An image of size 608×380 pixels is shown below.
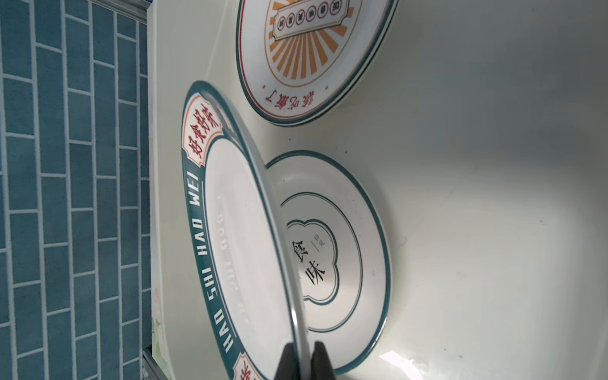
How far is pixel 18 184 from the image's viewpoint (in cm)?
46.2

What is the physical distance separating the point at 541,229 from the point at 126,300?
28.81 inches

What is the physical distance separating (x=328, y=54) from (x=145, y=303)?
67.5 cm

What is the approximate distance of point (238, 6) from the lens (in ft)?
0.906

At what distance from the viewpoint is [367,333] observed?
0.617 feet

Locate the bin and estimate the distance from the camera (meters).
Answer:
[487, 165], 0.146 meters

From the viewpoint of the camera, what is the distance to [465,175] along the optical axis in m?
0.153

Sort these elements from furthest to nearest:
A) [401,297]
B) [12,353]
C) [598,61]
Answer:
[12,353] → [401,297] → [598,61]

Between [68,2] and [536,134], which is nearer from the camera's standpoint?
[536,134]

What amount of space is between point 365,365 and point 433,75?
0.200 metres

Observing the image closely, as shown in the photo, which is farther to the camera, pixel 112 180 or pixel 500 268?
pixel 112 180

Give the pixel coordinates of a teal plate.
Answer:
(237, 245)

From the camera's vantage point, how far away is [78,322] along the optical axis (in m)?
0.522

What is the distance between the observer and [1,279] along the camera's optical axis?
44.5 centimetres

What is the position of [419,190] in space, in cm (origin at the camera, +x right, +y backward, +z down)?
(7.5, -17.1, 0.1)

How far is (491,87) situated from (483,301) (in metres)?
0.110

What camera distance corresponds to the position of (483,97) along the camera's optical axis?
0.491ft

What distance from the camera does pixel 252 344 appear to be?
0.539 ft

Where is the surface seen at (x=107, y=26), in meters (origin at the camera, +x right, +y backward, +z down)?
(-0.406, -0.556, -0.313)
